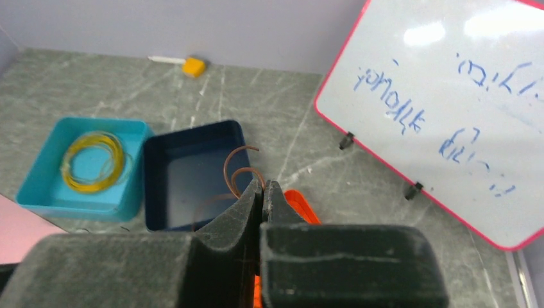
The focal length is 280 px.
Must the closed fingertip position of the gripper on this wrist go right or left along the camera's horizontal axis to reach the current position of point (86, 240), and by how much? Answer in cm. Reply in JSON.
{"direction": "left", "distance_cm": 1.7}

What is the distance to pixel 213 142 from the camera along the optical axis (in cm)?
56.9

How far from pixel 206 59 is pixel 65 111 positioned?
1.103 ft

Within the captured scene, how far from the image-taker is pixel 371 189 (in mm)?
519

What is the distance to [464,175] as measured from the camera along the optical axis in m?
0.44

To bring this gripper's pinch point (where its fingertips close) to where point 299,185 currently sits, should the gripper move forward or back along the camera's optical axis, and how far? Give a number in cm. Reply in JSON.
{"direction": "forward", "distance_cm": 37.5}

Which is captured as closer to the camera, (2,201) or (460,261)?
(460,261)

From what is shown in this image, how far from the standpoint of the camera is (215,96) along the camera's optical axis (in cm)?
63.1

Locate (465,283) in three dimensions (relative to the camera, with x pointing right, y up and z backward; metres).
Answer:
(0.302, -0.209, -0.441)

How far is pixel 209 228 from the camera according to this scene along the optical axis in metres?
0.08

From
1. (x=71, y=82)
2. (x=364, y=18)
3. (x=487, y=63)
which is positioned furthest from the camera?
(x=71, y=82)

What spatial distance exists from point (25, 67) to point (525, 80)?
1.02 metres

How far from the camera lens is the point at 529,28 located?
360 mm

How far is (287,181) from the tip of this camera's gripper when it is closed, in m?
0.38

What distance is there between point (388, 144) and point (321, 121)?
14.9cm

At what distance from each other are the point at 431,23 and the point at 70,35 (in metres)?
0.79

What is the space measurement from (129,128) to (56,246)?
596mm

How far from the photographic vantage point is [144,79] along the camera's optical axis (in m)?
0.66

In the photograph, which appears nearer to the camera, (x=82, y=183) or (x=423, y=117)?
(x=423, y=117)

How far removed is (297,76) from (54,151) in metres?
0.52

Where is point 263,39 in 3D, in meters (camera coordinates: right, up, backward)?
(-0.030, 0.247, -0.605)

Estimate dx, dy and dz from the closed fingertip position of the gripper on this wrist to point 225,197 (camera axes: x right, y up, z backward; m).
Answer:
(-0.089, -0.064, -0.365)

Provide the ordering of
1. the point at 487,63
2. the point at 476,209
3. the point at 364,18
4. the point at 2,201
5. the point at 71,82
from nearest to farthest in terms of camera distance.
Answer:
the point at 487,63
the point at 476,209
the point at 364,18
the point at 2,201
the point at 71,82

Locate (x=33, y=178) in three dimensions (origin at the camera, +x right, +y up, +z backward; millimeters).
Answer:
(-431, -46, -488)

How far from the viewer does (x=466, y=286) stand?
0.44m

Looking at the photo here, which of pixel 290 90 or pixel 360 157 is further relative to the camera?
pixel 290 90

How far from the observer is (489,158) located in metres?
0.41
